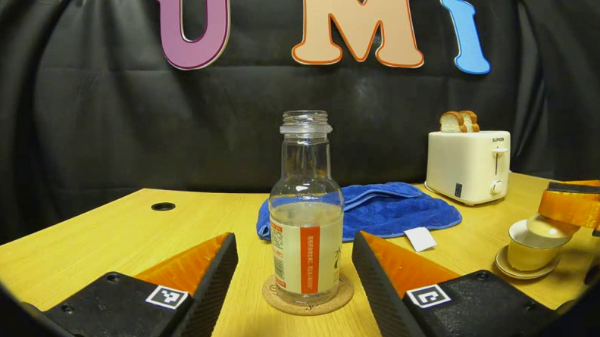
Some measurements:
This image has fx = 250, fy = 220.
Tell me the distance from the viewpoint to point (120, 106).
479 mm
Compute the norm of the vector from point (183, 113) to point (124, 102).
182 mm
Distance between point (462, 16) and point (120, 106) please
1024 mm
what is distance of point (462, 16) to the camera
466 mm
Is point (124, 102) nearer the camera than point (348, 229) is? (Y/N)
N
